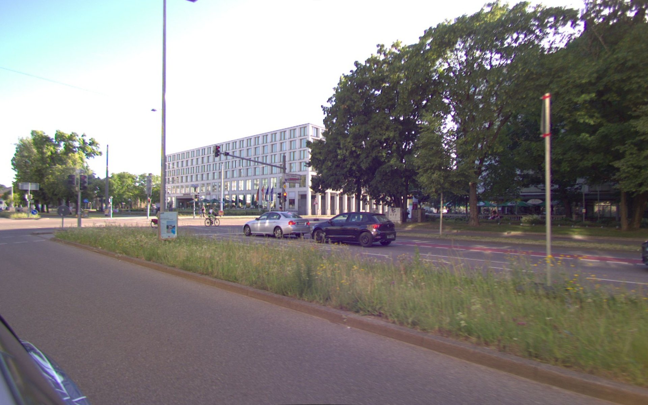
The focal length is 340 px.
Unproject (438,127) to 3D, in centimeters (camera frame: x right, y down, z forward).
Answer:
(719, -434, 2025)

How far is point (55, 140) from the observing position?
222ft

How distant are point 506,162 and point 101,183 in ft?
229

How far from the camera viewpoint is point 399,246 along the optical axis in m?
13.7

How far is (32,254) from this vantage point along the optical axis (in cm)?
1056

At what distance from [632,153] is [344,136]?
18.6 m

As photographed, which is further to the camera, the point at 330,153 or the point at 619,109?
the point at 330,153

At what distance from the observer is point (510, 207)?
55.0 metres

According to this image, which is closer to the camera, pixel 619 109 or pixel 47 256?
pixel 47 256

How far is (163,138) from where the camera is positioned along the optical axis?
1110 cm

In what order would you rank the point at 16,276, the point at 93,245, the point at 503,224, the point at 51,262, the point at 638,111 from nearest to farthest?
the point at 16,276
the point at 51,262
the point at 93,245
the point at 638,111
the point at 503,224

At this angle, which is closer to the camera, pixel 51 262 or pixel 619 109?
pixel 51 262

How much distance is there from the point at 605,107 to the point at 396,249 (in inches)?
593

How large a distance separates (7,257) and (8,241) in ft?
20.9

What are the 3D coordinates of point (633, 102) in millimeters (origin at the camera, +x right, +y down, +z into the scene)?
(14963, -4571, 16026)

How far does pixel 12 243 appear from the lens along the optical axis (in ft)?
47.2

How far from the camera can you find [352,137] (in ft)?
84.2

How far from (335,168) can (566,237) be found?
648 inches

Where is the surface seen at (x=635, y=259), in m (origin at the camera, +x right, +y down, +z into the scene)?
(10.05, 1.79, 10.69)

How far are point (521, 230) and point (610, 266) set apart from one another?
49.6 feet

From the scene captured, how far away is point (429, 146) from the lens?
20381 mm

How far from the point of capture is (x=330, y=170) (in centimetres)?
2969

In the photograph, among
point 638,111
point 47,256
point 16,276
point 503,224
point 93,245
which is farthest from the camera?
point 503,224
